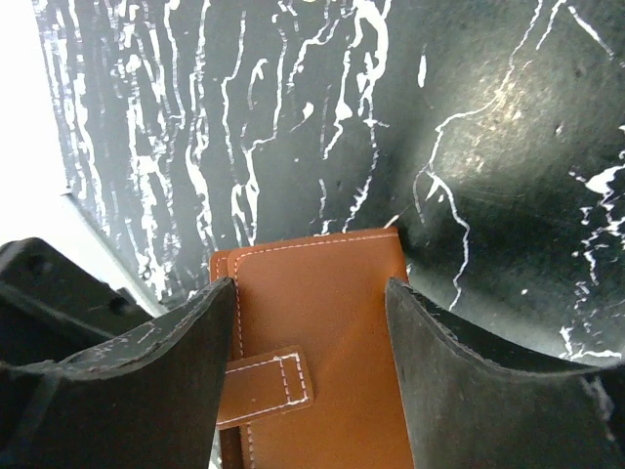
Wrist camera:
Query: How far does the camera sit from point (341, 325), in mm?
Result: Roughly 145 mm from the viewpoint.
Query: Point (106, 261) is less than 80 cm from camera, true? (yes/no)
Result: Yes
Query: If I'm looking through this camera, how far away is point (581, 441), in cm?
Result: 4.6 cm, roughly.
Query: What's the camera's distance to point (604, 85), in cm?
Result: The depth is 10.2 cm.
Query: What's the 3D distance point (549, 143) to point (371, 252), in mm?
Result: 71 mm or so.
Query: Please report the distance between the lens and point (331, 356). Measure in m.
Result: Close to 0.142 m.
